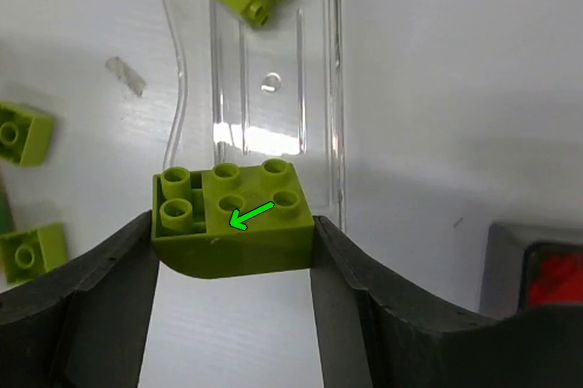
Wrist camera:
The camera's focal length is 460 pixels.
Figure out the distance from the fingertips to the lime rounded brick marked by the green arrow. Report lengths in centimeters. 1.7
